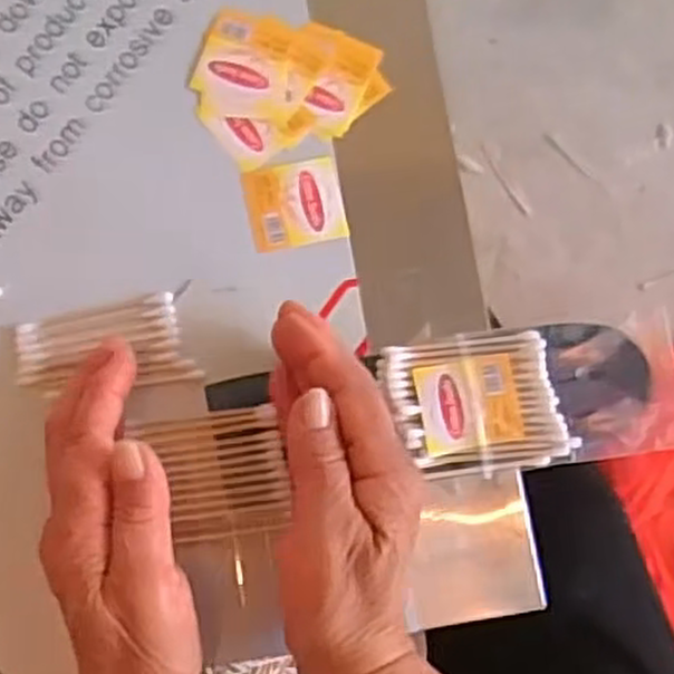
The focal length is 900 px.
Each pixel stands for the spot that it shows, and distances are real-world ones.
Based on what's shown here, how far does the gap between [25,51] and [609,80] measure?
2.343 feet

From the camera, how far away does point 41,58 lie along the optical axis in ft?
1.379

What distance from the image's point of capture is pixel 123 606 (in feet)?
0.980

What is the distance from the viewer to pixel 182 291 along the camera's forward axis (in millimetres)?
405

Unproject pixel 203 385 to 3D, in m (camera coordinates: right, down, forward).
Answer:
(-0.060, 0.022, 0.397)

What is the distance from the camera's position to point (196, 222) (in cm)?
41.3

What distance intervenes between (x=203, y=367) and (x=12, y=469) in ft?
0.312

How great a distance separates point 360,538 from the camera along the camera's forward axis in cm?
31.5

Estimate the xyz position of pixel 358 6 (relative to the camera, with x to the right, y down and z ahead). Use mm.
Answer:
(9, -156, 447)

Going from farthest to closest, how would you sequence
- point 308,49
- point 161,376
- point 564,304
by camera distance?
point 564,304 → point 308,49 → point 161,376

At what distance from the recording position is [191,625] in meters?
0.313

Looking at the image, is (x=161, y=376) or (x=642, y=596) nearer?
(x=161, y=376)

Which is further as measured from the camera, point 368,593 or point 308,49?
point 308,49

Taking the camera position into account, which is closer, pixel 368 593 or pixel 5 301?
pixel 368 593

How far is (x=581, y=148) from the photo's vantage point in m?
0.966

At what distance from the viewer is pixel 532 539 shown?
40.2 cm

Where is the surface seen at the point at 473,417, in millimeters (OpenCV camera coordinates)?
(59, 36, 400)

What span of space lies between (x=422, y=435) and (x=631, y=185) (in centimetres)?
65.1

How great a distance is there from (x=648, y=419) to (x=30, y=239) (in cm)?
28.9

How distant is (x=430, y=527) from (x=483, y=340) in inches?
3.43

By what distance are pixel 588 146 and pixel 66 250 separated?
694 millimetres

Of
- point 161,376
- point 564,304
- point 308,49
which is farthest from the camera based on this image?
point 564,304

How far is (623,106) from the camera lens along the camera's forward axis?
97.7cm
